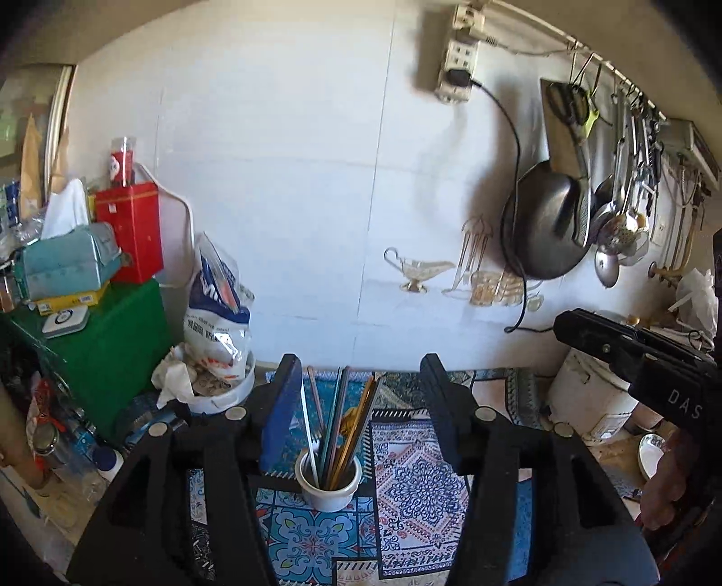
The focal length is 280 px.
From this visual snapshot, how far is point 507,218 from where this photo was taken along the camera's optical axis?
1.336 feet

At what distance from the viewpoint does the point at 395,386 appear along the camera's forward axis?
23.49 inches

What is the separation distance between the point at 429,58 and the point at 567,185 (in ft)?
1.030

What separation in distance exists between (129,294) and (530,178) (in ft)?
2.385

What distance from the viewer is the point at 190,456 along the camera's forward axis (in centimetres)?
6.1

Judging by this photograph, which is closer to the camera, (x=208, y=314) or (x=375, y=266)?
(x=208, y=314)

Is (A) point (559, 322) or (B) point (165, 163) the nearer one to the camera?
(A) point (559, 322)

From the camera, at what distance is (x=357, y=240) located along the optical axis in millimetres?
478

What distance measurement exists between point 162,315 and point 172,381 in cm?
15.8

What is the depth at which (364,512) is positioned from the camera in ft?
1.117

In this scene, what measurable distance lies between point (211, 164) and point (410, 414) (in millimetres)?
641

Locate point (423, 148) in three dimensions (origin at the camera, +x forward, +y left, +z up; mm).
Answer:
(409, -101, 236)

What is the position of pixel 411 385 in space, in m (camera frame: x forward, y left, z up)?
(0.595, -0.112, -0.215)

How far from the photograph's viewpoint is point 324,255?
19.29 inches

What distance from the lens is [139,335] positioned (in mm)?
391

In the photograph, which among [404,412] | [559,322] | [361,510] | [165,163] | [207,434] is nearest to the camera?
[207,434]

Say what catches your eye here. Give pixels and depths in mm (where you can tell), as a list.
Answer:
- green box (104,343)
- black pan (542,235): 390 mm
- white cup (330,489)
- food bag (217,325): 411 mm
- patterned mat (420,492): 381 mm

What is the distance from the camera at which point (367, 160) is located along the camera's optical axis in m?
0.420
